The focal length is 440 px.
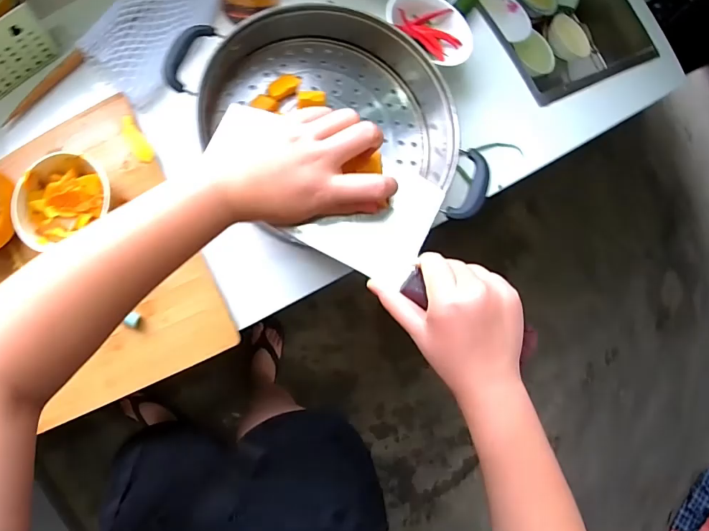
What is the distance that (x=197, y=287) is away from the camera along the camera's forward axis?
500mm

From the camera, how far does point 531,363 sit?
4.886 ft

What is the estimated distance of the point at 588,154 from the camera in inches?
50.91

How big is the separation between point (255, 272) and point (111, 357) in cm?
20.8

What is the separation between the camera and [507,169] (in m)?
0.644

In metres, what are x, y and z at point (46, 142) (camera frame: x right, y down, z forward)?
(-0.389, -0.176, 0.462)

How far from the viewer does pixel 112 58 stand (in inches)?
17.82

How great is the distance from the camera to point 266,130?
328 millimetres

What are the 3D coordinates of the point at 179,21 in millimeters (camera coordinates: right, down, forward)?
(-206, -332, 492)

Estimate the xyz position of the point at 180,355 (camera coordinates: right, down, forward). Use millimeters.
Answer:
(-207, 108, 493)

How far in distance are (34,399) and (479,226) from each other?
1523 millimetres

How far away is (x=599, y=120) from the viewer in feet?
2.305

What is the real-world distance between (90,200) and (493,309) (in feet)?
1.393

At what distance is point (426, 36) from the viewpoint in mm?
571

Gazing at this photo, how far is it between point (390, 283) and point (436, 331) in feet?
0.211

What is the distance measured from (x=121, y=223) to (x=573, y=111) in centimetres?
74.3

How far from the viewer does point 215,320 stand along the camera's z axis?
50.7 cm
